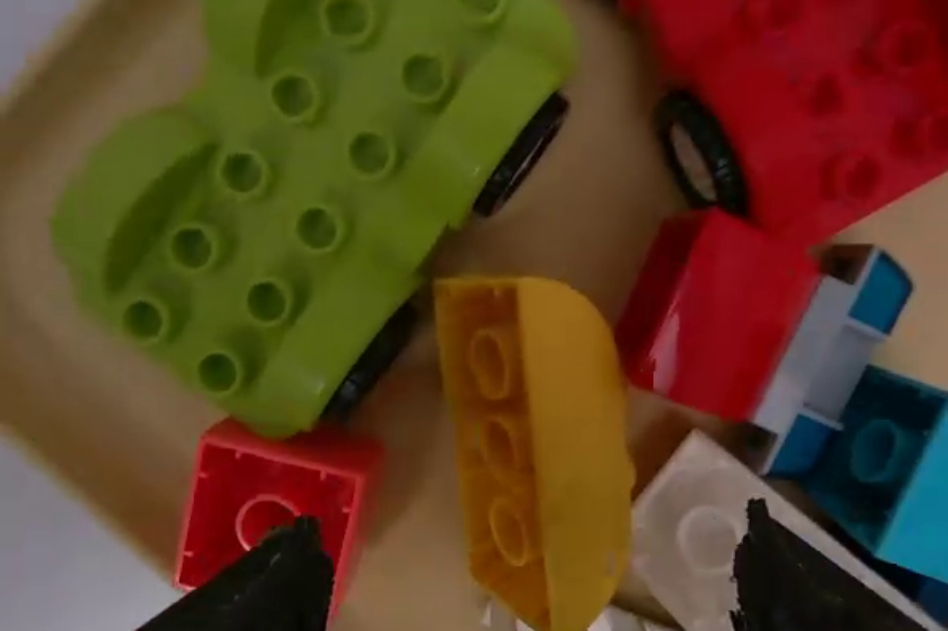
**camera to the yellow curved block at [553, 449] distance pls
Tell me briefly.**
Depth: 10.2 centimetres.

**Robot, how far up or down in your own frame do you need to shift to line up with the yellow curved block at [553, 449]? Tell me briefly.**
Looks like 1.0 centimetres up.

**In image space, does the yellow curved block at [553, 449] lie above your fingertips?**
Yes.

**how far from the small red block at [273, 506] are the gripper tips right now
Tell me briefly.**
5.7 centimetres in a straight line.

